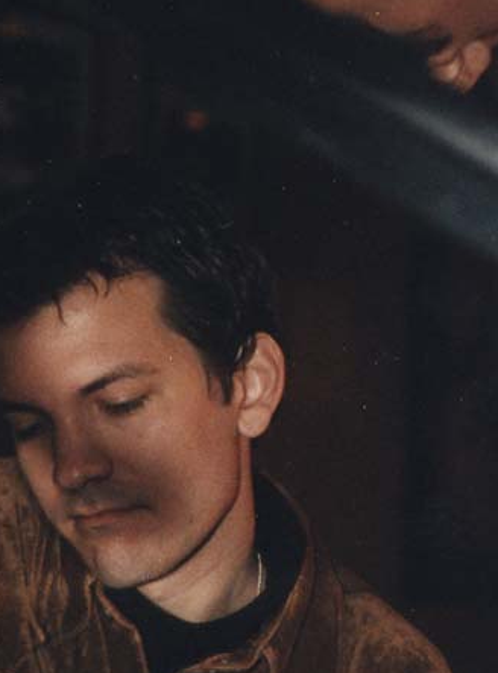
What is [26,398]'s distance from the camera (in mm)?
1257

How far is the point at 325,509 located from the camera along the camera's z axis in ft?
4.05

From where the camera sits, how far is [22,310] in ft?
4.16

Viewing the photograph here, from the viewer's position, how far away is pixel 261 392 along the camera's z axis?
4.11 feet

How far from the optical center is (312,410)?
49.0 inches

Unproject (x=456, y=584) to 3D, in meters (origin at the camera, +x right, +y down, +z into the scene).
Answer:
(0.19, 0.22, 1.21)

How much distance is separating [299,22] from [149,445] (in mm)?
412

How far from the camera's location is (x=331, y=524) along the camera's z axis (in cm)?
123

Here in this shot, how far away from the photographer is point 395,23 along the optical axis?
1.26 m

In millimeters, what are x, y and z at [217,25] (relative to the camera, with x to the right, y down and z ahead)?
(-28, -281, 1261)

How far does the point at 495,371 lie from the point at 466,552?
0.17m

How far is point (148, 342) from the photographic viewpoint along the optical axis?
1.27 metres

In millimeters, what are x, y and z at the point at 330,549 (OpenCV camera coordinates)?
(75, 195, 1229)

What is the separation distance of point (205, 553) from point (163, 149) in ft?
1.23

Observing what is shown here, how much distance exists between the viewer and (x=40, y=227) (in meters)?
1.27

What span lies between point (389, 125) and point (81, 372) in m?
0.36

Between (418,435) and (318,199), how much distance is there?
232 millimetres

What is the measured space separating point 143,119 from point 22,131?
112 mm
